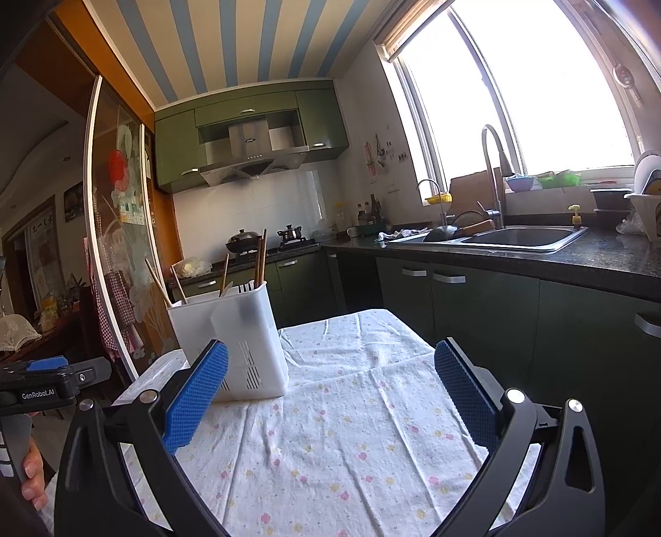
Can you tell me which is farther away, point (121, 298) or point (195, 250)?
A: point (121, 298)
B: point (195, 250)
B
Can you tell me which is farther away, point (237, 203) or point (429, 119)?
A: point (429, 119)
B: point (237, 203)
B
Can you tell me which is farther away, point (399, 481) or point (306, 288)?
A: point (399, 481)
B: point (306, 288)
B
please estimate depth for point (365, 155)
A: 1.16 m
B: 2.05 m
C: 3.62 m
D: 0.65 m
B
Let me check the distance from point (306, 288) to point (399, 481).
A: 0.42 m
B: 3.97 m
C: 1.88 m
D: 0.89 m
C
